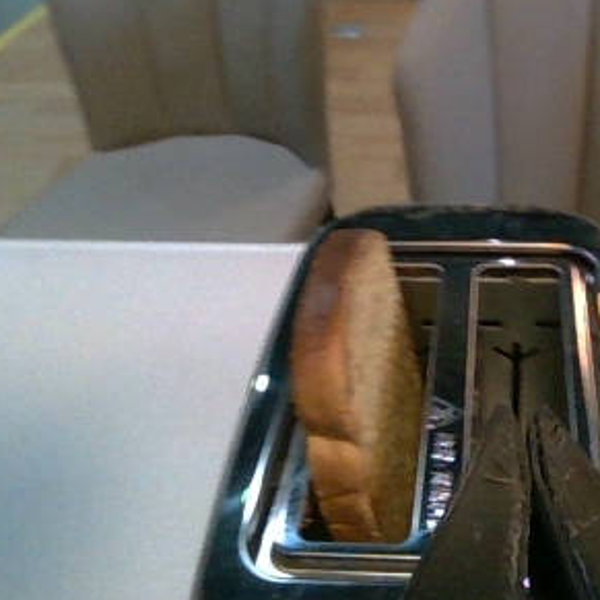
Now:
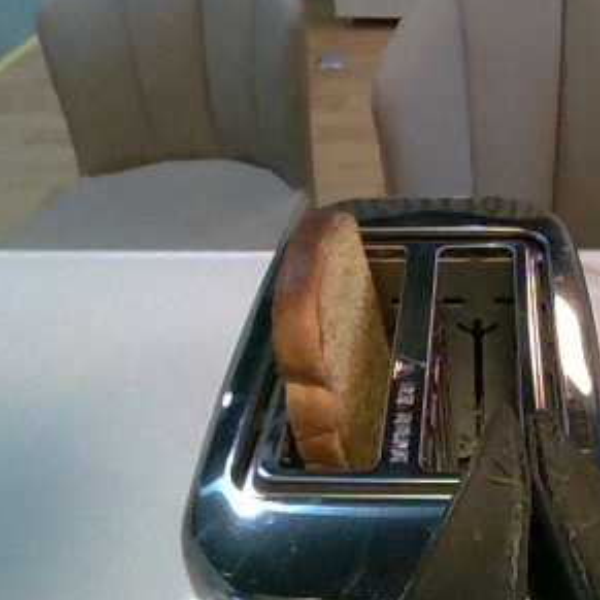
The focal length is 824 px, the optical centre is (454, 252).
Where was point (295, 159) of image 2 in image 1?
[311, 137]
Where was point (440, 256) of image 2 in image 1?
[477, 276]
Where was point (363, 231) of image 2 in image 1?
[393, 247]
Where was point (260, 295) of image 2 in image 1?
[278, 321]
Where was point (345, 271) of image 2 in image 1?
[373, 299]
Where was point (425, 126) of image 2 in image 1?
[448, 107]
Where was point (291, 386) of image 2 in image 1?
[314, 440]
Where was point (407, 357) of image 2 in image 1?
[443, 400]
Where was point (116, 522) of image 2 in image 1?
[123, 543]
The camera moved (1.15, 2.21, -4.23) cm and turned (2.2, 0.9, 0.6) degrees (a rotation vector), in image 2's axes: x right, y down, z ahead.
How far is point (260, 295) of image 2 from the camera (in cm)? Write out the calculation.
Same point in image 1: (278, 321)
Lens distortion: small
With the camera's turn undone = (278, 321) rotated by (-2.2, -0.9, -0.6) degrees = (265, 355)
Parallax in y = 355 - 295 = 60 px
Pixels from centre = 355 - 252 = 103 px
Depth = (focal length * move down - pixels from centre * move ahead) / parallax = (824 * 2.21 - 103 * (-4.23)) / 60 = (1821.04 - (-435.69)) / 60 = 2256.73 / 60 = 37.6 cm
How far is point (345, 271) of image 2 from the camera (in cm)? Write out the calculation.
Same point in image 1: (373, 299)
Lens distortion: small
With the camera's turn undone = (373, 299) rotated by (-2.2, -0.9, -0.6) degrees = (360, 332)
Parallax in y = 332 - 271 = 61 px
Pixels from centre = 332 - 252 = 80 px
Depth = (focal length * move down - pixels from centre * move ahead) / parallax = (824 * 2.21 - 80 * (-4.23)) / 61 = (1821.04 - (-338.4)) / 61 = 2159.44 / 61 = 35.4 cm
